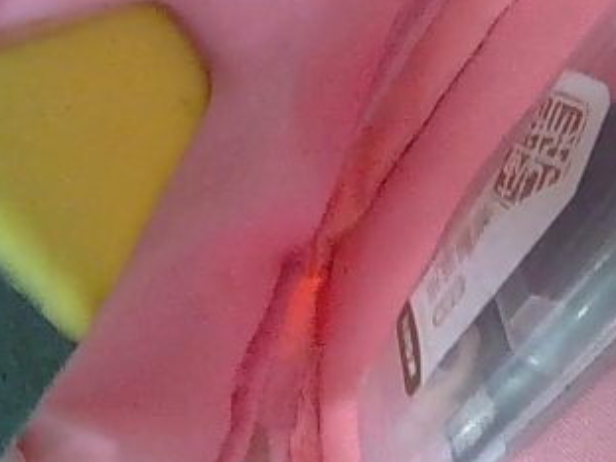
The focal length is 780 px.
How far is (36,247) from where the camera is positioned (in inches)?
3.53

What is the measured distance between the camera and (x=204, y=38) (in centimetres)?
11.0

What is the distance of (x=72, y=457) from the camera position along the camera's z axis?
0.14 m

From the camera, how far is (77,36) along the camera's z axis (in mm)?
92

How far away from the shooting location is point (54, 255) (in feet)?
0.30

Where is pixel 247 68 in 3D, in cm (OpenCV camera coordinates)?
(-0.9, -2.5, 12.2)

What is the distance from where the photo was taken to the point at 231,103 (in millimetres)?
125

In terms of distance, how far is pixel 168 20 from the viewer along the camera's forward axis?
10.3 centimetres

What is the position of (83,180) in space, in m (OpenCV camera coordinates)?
(-0.026, -0.006, 0.093)

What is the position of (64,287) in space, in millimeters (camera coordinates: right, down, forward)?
(-28, 6, 92)

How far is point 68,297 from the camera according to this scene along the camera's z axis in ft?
0.30

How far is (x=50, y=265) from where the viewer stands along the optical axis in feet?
0.30
